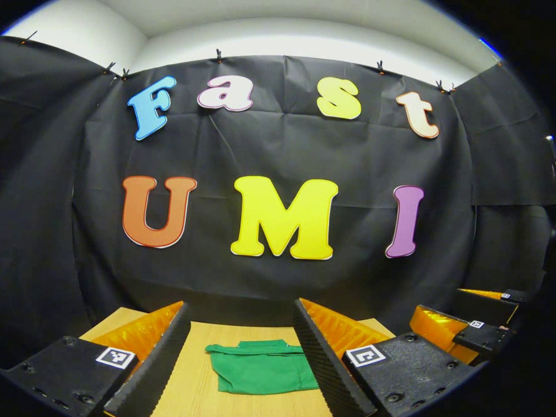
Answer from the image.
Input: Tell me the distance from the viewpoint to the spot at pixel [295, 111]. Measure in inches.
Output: The distance from the camera to the spot at pixel [295, 111] is 26.4 inches.
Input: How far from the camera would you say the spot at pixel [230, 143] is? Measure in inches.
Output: The spot at pixel [230, 143] lies at roughly 25.3 inches from the camera.
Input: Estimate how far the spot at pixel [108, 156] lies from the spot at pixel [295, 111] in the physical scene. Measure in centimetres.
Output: A straight line from the spot at pixel [295, 111] to the spot at pixel [108, 156] would be 77.0 centimetres long.
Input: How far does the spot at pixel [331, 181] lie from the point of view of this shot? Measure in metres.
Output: The spot at pixel [331, 181] lies at roughly 0.665 metres from the camera.
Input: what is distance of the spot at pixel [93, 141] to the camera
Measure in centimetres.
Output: Along the camera's viewing axis, the spot at pixel [93, 141] is 54.3 centimetres out.
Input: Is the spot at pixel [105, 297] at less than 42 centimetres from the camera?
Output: no
